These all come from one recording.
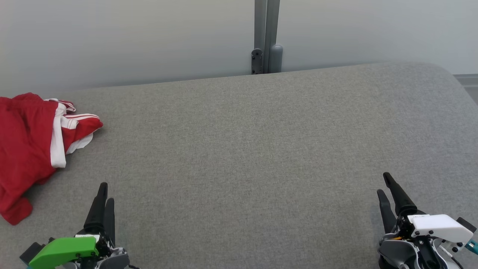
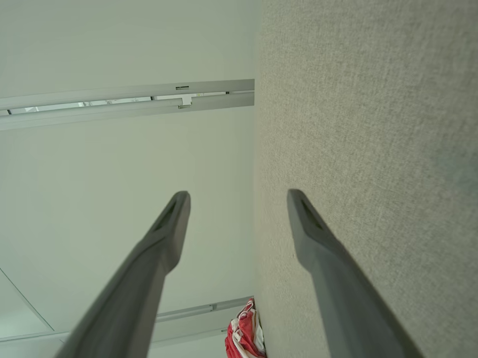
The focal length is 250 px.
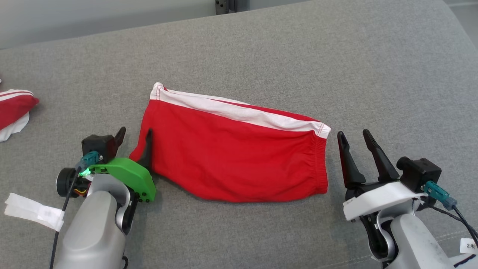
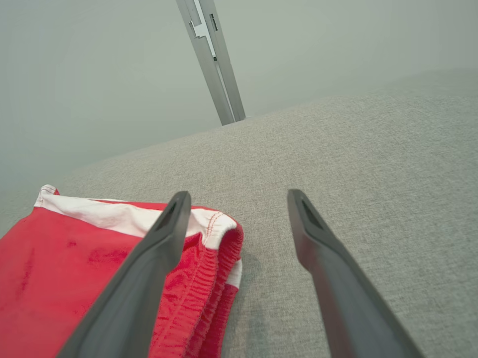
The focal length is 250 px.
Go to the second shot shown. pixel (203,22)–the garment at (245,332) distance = 74.8 centimeters
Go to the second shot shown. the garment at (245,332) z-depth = 56.3 centimeters
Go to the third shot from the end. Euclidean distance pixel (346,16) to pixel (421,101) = 7.8 centimeters
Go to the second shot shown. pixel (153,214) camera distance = 82.9 centimeters
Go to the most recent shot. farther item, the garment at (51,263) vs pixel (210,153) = pixel (210,153)
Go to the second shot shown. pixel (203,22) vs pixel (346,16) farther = pixel (203,22)
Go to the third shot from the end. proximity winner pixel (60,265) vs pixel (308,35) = pixel (308,35)
